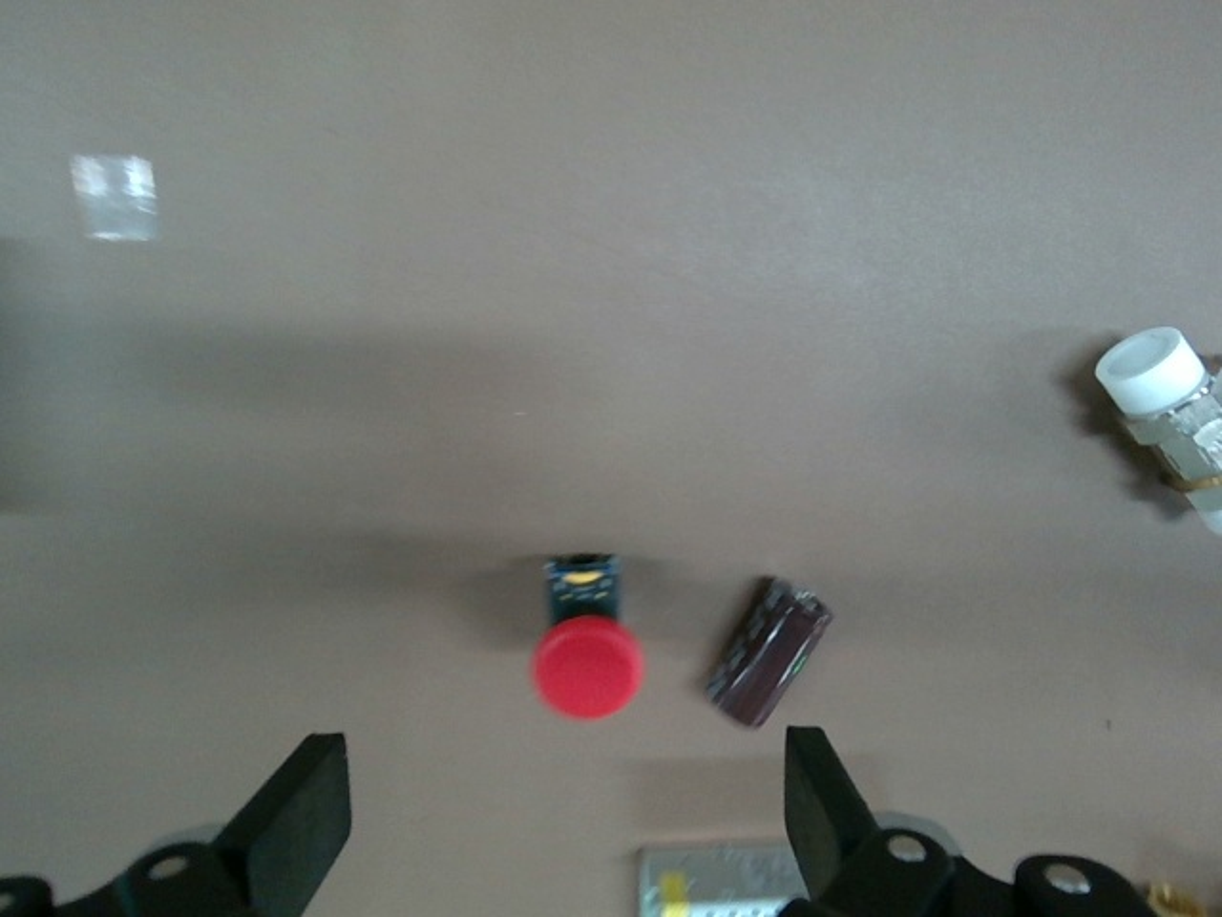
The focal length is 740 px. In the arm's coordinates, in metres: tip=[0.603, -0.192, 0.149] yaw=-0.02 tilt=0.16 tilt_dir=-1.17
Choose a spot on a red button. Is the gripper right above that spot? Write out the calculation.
Red button: pixel (587, 667)
Going straight down, the gripper lands at: (568, 524)
Offset right in the picture ≈ 0.005 m
Offset up in the picture ≈ -0.028 m
Picture right, in the arm's axes = (cos(yaw), sin(yaw)) = (cos(-0.02), sin(-0.02)) = (1.000, -0.020)
Picture up, in the arm's axes = (-sin(yaw), cos(yaw)) = (0.020, 1.000)
Move = offset right × picture right + offset up × picture up = 0.005 × (1.000, -0.020) + (-0.028) × (0.020, 1.000) = (0.004, -0.028) m
Target = tip + move = (0.603, -0.192) + (0.004, -0.028) = (0.607, -0.220) m
Distance to move = √(0.004² + (-0.028)²) = 0.028 m
Lined up (within 0.02 m)? 0.028 ≥ 0.02, so no
